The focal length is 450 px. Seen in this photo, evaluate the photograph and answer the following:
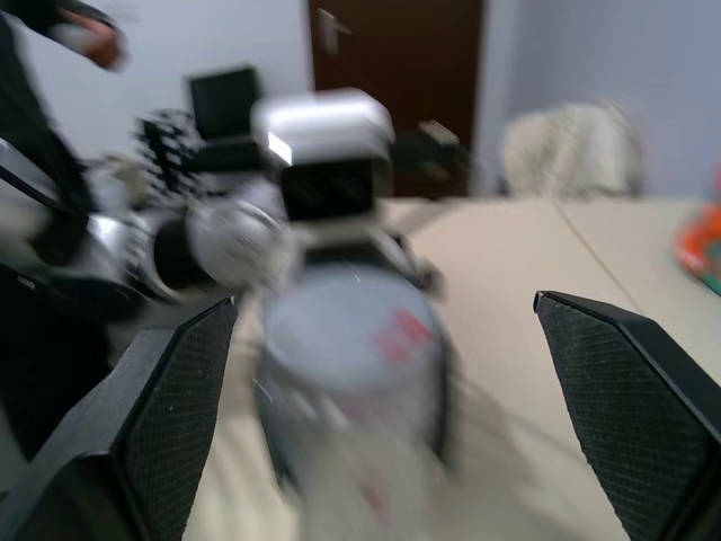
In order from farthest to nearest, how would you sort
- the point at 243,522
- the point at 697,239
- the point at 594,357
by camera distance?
1. the point at 697,239
2. the point at 243,522
3. the point at 594,357

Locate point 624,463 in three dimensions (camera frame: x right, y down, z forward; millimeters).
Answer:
(45, 32, 71)

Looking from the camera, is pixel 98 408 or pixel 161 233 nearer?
pixel 98 408

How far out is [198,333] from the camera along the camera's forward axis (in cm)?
8.1

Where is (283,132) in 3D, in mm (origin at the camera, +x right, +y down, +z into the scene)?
(-23, -48, 157)

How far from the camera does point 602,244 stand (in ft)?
1.80

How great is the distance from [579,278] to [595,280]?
0.63 inches

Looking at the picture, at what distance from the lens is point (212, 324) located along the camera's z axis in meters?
0.09

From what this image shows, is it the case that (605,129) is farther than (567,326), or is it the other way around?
(605,129)

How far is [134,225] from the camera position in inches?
12.11

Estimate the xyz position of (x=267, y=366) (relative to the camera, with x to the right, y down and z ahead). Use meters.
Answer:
(-0.023, 0.028, 0.126)

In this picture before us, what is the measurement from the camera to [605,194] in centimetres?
108.6

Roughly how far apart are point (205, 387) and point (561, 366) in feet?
0.24

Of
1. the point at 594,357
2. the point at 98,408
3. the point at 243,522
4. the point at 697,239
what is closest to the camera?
the point at 98,408

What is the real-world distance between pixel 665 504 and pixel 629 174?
126.7 cm

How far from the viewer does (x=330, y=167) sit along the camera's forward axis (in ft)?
0.53

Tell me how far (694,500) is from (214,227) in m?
0.26

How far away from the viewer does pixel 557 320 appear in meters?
0.10

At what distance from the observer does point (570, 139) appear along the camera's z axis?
47.66 inches

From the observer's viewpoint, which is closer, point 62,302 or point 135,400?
point 135,400

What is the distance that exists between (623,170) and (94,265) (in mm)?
1179

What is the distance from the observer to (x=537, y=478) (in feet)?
0.94
